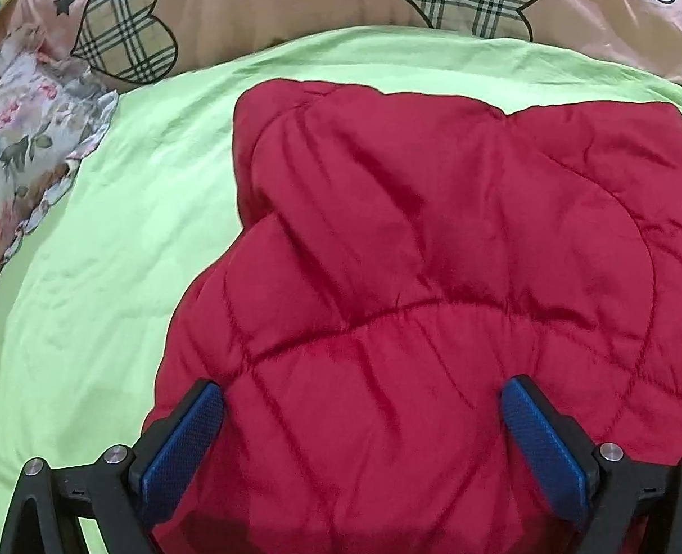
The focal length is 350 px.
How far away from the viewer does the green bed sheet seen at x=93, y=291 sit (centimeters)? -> 26.9 centimeters.
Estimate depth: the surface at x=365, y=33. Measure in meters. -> 0.367 meters.
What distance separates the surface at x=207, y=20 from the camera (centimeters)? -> 37.2 centimeters.
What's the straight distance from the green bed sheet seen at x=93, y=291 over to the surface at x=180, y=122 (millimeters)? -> 211 millimeters.
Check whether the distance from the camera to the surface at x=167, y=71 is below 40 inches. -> Yes.
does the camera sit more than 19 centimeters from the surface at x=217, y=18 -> Yes.
